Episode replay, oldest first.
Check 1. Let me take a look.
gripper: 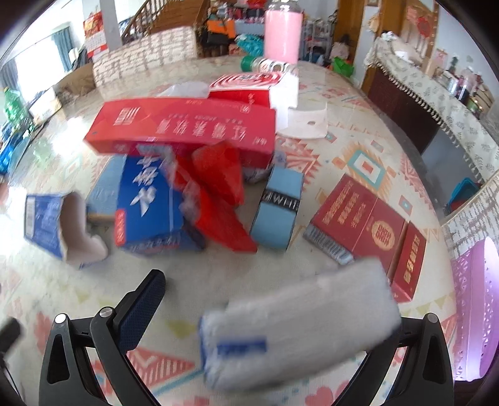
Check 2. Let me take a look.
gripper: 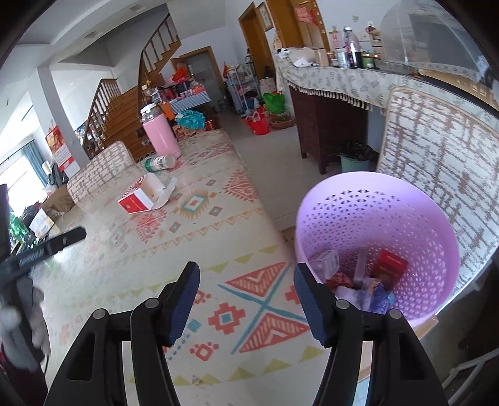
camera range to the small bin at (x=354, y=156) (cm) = 115
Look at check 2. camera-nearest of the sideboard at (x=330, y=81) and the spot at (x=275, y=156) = sideboard at (x=330, y=81)
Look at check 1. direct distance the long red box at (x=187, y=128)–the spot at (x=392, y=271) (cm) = 15
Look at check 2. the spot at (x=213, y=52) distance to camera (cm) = 334
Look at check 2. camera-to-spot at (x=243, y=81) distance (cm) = 314
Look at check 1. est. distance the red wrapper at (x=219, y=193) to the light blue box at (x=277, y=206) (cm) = 5
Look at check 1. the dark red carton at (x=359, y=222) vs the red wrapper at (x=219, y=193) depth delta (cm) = 2
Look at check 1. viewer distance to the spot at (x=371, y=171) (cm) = 17
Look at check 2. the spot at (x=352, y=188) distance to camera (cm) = 25
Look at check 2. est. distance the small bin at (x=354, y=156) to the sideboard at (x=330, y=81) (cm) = 56
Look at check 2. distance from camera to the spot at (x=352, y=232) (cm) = 30
